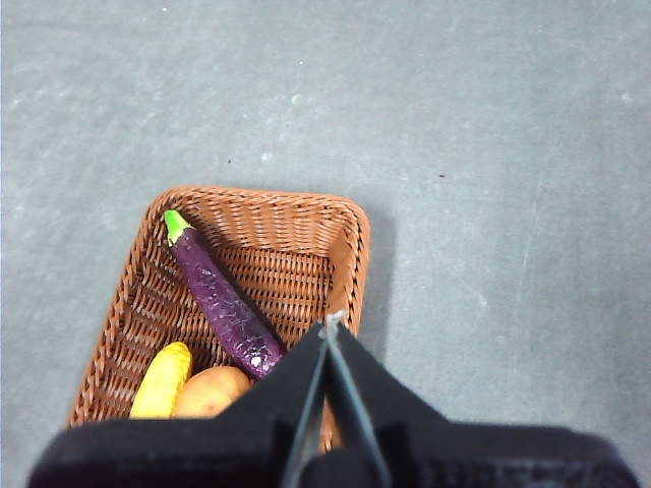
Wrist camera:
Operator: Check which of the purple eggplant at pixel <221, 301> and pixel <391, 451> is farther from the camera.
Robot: purple eggplant at pixel <221, 301>
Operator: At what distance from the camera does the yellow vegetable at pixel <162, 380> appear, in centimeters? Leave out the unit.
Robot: 34.0
